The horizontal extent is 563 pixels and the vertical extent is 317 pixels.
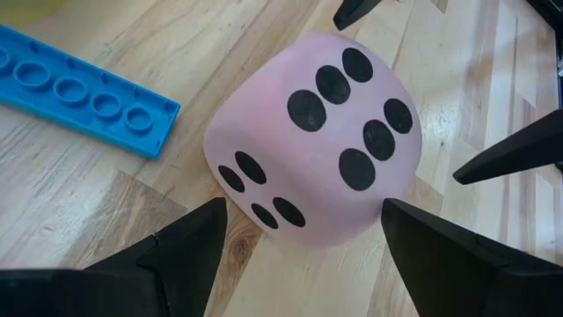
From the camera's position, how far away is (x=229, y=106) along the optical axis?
4.33 inches

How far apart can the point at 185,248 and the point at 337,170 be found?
0.190 ft

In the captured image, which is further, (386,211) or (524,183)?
(524,183)

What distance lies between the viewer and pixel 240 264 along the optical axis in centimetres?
15.8

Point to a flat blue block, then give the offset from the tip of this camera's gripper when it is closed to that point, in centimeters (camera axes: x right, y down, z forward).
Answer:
(84,92), offset (-10.9, -5.3, 3.0)

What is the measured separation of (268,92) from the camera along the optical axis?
103 millimetres

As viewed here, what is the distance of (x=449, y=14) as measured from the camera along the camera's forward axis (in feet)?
1.120

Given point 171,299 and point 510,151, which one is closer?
point 171,299

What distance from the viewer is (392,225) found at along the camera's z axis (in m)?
0.098

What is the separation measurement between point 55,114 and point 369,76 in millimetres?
145

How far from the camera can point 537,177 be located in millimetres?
322

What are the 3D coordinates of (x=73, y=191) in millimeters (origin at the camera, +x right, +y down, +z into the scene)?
(-100, 14, 135)

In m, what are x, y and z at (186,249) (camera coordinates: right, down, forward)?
(-0.024, 0.022, 0.071)

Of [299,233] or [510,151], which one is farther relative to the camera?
[299,233]

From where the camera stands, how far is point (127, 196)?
144 millimetres

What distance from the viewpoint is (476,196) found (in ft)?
0.868

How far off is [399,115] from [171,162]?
12.0 centimetres

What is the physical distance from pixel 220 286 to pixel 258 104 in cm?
10.2
